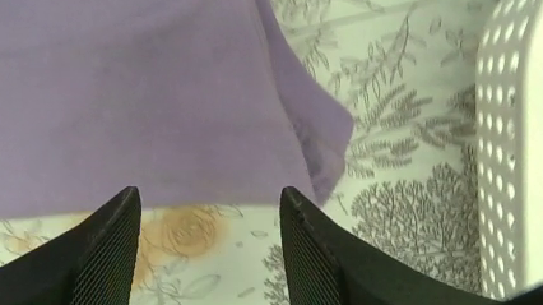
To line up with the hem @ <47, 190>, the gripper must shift left.
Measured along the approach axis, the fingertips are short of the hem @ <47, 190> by 53 mm.
